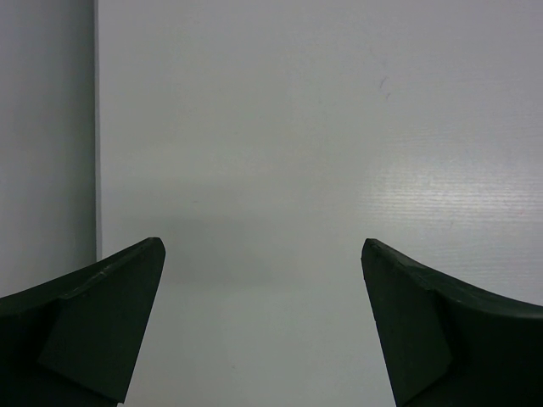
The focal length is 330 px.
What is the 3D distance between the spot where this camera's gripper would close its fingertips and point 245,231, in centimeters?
25.0

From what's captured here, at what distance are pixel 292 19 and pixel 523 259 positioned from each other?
37.1 centimetres

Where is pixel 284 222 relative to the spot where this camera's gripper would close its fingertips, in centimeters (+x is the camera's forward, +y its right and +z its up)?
(24.1, 1.9, -0.1)

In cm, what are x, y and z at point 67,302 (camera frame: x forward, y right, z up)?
(8.2, -5.2, -2.4)

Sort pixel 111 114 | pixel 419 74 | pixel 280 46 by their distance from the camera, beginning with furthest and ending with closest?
pixel 111 114
pixel 280 46
pixel 419 74

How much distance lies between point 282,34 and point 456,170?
0.252m

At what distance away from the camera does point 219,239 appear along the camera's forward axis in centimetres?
40.3

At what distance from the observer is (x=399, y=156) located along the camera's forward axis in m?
0.369

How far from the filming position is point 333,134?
0.380m

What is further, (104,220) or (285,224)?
(104,220)

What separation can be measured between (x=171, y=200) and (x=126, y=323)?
0.310m

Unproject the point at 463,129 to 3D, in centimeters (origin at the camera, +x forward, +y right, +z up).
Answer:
(35.8, 20.7, 8.6)

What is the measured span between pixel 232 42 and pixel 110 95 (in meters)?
0.171

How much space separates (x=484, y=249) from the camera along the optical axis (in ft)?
1.169

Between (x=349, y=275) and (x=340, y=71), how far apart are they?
0.766 ft

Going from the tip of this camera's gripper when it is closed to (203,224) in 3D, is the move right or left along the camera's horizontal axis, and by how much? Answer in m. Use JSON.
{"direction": "left", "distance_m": 0.080}

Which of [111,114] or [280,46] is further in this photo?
[111,114]

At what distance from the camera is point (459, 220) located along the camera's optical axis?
1.180 ft

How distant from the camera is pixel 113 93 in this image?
422 millimetres

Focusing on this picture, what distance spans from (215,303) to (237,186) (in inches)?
5.71

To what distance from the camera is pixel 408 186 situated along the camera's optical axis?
368mm

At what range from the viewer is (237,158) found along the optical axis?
39.8 centimetres

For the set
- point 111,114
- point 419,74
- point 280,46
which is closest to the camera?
point 419,74

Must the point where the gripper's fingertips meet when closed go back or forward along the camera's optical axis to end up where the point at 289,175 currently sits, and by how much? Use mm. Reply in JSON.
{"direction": "forward", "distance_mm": 239}

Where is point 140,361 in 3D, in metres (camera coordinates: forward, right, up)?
(0.421, -0.171, -0.197)

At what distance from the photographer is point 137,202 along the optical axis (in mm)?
418
